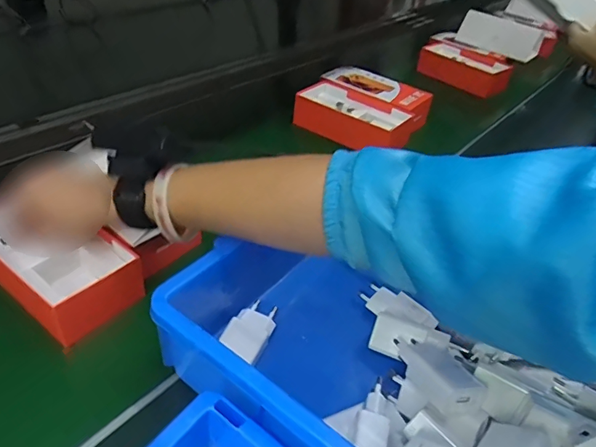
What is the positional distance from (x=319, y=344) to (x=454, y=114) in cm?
86.1

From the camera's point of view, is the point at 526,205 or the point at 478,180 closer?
the point at 526,205

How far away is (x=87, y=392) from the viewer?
52.0 centimetres

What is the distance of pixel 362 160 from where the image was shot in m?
0.31

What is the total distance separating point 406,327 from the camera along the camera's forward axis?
1.373 feet

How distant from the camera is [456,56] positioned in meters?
1.00

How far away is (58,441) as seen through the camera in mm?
497

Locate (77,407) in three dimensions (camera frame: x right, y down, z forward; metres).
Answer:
(-0.243, 0.203, 0.518)

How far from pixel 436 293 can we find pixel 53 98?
1.19 meters

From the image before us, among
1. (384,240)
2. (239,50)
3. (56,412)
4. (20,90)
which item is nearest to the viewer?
(384,240)

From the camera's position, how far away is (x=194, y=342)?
1.039 ft

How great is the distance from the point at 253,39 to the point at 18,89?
0.74 meters

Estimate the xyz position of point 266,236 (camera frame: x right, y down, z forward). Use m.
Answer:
(-0.024, 0.010, 0.370)

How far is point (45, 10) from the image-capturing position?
1.15m

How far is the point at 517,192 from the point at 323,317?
0.841 feet

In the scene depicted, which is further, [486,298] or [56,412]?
[56,412]

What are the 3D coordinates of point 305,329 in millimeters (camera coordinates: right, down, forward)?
(7, 100, 441)

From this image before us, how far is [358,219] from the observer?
0.31 meters

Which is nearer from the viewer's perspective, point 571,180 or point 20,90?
point 571,180

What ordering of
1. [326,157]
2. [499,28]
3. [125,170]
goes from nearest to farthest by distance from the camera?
1. [326,157]
2. [125,170]
3. [499,28]

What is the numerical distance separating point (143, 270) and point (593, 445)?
14.80 inches

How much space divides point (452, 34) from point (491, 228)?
94.9 centimetres

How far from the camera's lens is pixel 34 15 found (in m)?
1.15
